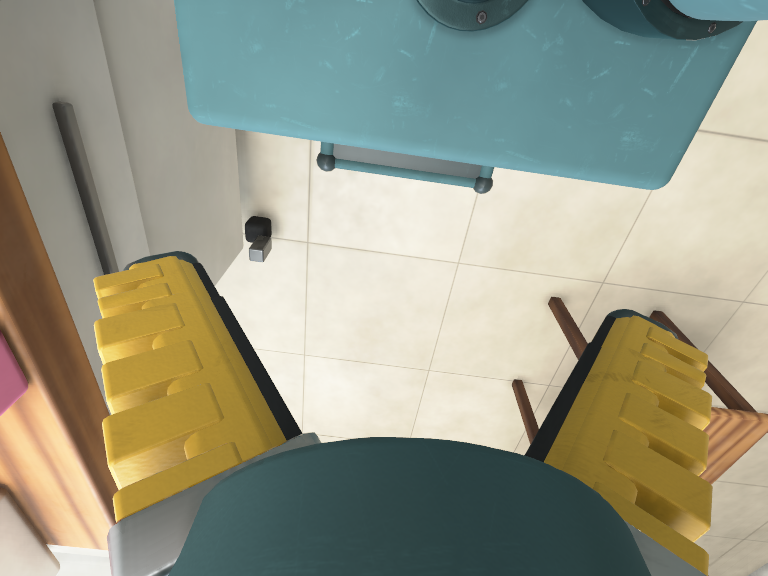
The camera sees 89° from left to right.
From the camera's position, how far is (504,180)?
1142 millimetres

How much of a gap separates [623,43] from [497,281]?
111.0 cm

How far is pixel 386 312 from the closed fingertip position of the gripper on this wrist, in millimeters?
1306

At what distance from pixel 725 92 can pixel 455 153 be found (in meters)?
1.149

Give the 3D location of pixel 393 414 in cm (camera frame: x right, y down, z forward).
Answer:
(4.2, 56.1, 172.8)

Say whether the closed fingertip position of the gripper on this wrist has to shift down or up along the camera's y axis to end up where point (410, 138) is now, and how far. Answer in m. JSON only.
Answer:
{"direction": "up", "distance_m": 0.123}

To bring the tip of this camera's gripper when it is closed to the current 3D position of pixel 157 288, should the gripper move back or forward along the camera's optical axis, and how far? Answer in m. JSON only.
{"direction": "back", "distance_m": 0.029}

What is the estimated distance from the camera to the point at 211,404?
65mm

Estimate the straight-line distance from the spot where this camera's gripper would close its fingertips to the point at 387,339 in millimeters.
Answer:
1387

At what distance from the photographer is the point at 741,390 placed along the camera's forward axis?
1568 mm

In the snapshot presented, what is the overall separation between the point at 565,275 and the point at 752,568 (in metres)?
2.632

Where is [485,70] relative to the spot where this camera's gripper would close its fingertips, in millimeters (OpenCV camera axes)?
(64, -159, 148)

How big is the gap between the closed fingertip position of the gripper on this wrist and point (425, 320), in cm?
133.0

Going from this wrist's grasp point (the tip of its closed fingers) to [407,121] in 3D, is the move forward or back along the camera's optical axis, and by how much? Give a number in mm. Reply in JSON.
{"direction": "forward", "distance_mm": 168}

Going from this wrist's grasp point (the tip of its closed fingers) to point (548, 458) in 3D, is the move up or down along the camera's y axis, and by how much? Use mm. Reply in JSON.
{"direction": "down", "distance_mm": 19}

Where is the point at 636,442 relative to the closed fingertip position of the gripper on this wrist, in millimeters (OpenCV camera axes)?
(40, 17, -48)

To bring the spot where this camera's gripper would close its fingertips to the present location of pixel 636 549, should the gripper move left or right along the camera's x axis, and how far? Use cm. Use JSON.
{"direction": "right", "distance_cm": 2.5}

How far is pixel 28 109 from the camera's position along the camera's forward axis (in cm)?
38.2

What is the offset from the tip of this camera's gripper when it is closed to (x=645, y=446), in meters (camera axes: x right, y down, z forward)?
(0.041, 0.018, -0.049)

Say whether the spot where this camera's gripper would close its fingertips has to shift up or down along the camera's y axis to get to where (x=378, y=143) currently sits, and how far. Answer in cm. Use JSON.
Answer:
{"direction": "up", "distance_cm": 12.0}
